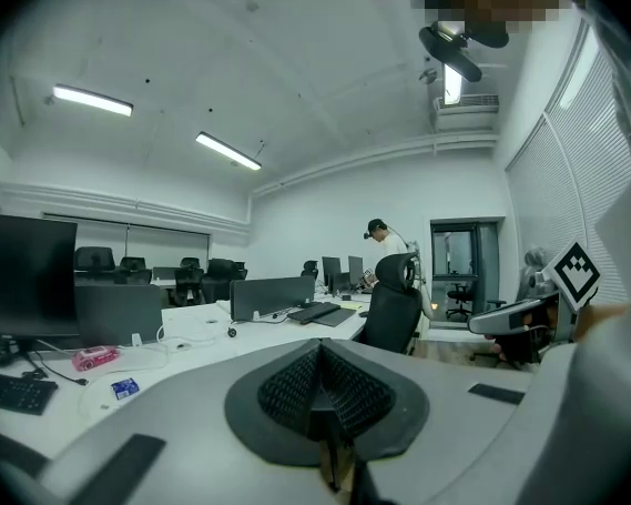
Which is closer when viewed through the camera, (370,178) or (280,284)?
(280,284)

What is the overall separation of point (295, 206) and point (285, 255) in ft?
3.529

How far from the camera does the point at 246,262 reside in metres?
4.253

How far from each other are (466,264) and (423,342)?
4.639 ft

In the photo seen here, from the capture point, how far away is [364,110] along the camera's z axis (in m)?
2.117

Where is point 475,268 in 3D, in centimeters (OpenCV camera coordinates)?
(250.6, 22.7, 202.6)

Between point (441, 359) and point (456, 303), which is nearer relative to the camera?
point (441, 359)

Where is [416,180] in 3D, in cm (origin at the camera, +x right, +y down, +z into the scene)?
(161.3, -117.2, 234.2)

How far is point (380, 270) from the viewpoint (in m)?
0.831

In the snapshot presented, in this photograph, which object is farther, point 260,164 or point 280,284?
point 260,164

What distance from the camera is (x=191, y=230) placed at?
3258 millimetres

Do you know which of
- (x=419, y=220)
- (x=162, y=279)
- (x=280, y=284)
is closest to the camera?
(x=280, y=284)

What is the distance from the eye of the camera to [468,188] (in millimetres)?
1913

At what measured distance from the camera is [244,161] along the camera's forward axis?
2542 millimetres

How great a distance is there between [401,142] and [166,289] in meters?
4.549

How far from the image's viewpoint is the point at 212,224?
3.361m

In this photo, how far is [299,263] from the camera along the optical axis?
3344 millimetres

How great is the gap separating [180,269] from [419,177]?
4.221 meters

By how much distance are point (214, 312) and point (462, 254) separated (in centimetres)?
330.9

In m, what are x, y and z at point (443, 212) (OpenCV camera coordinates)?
(1.898, -0.611, 2.116)

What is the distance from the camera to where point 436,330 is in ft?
7.364

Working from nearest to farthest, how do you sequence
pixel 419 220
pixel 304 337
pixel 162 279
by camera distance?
pixel 304 337, pixel 419 220, pixel 162 279

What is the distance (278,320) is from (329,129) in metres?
2.941
